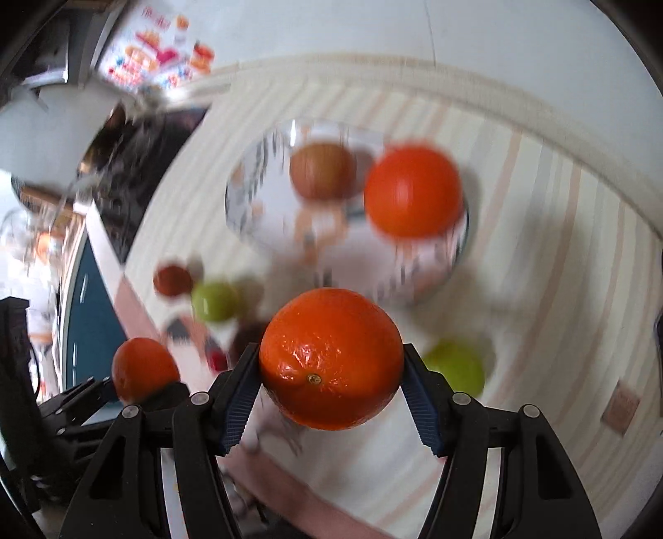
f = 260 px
Measure the straight-line distance from the surface at [385, 428] to the surface at [291, 401].
Options: 163mm | 708mm | 340mm | 78mm
163mm
100mm — is the surface at [185, 247] closer than that to the camera?
Options: Yes | No
No
Let me know the depth of the surface at [385, 428].
Options: 95mm | 206mm | 448mm
206mm
the depth at the surface at [318, 253]?
Options: 252mm | 448mm | 796mm | 1414mm
252mm
Which one is more in the foreground, the surface at [324, 423] or the surface at [210, 174]?
Options: the surface at [210, 174] | the surface at [324, 423]
the surface at [324, 423]
